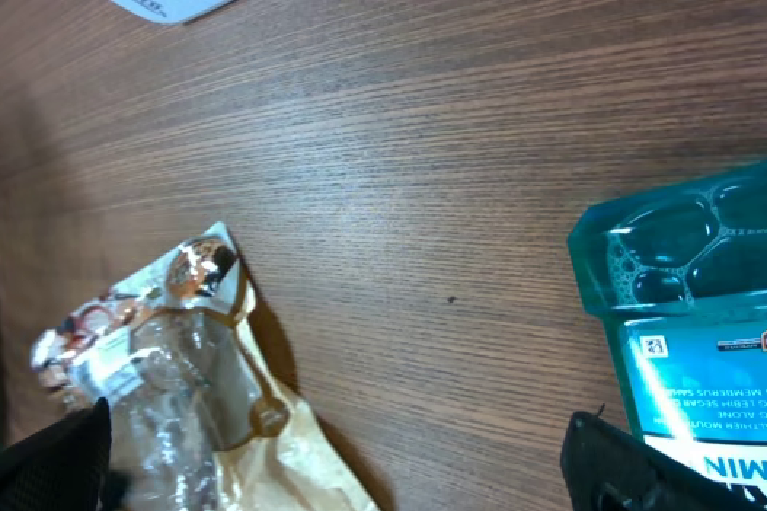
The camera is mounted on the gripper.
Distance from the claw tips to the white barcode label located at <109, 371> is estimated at 208 mm.
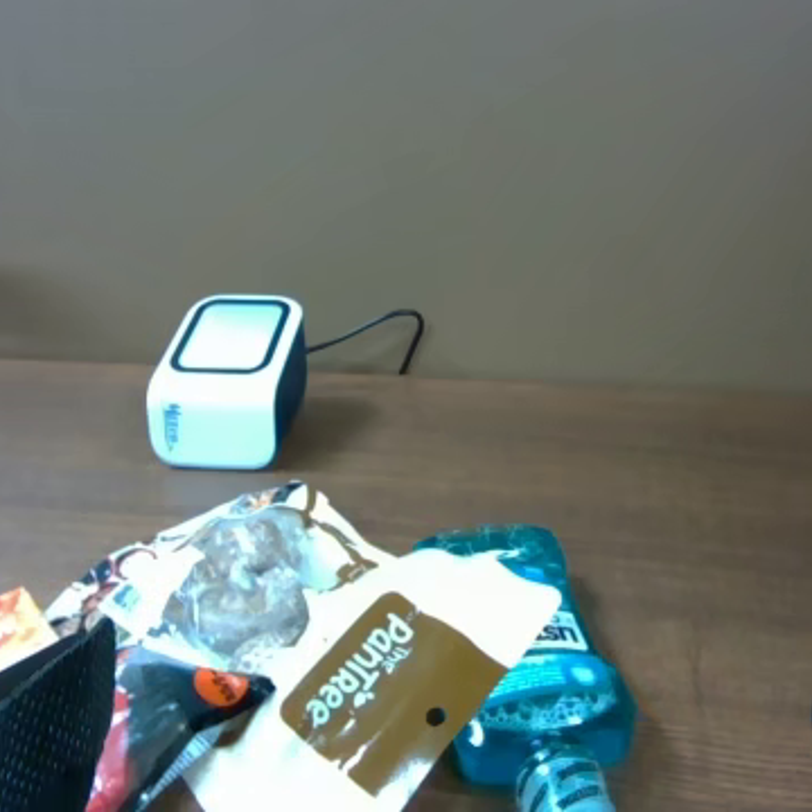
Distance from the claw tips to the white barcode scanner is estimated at 422 mm.
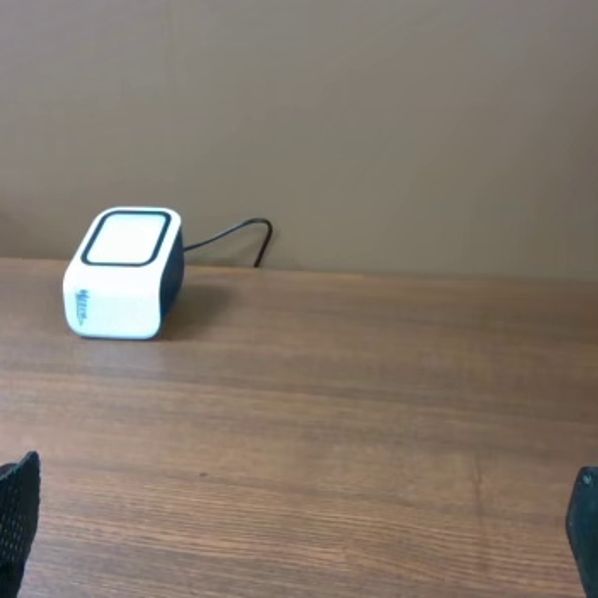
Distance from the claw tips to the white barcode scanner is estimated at 423 mm.
